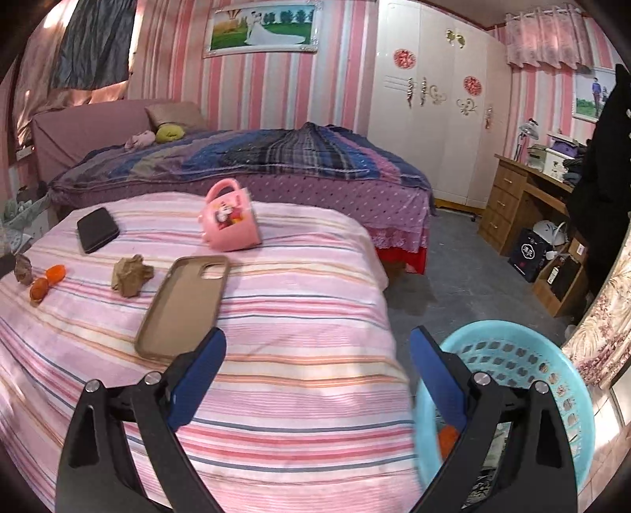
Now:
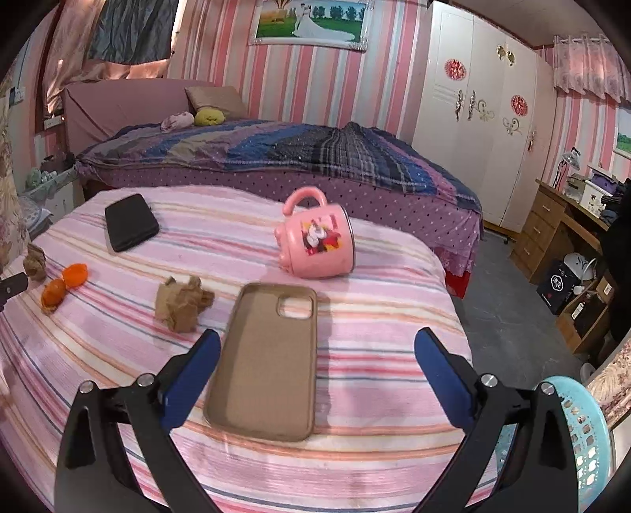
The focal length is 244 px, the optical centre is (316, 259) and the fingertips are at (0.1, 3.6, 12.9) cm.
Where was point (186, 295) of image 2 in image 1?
[130, 266]
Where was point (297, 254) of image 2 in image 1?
[212, 230]
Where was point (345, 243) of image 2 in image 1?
[247, 215]
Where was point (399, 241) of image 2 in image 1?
[316, 215]
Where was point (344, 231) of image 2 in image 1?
[246, 206]
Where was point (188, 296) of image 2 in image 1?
[131, 267]
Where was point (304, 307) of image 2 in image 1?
[220, 271]
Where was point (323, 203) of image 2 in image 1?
[236, 189]
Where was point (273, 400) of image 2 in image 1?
[185, 335]
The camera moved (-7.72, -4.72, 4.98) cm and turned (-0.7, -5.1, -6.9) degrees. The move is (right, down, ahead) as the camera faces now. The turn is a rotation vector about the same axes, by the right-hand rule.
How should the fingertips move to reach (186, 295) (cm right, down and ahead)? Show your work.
Match in image 1: (130, 266)
Lens distortion: too large to triangulate
Estimated depth ≈ 17.4 cm
Right of the camera ≈ -10.4 cm
Down from the camera ≈ 2.9 cm
From the fingertips = (right, down, depth) − fingertips = (-10.4, 2.9, 17.4) − (0.1, 3.6, 12.9) = (-10.5, -0.7, 4.5) cm
Would closing now pinch that exact spot? no
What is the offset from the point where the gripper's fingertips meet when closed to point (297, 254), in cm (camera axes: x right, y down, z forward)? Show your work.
Match in image 1: (212, 230)
Lens distortion: too large to triangulate
Estimated depth ≈ 23.5 cm
Right of the camera = (x − centre x) × depth ÷ focal length = (297 − 316) × 23.5 ÷ 244 = -1.8 cm
Down from the camera = (y − centre y) × depth ÷ focal length = (254 − 259) × 23.5 ÷ 244 = -0.5 cm
From the fingertips = (right, down, depth) − fingertips = (-1.8, -0.5, 23.5) − (0.1, 3.6, 12.9) = (-1.9, -4.1, 10.6) cm
Would closing now pinch that exact spot? no
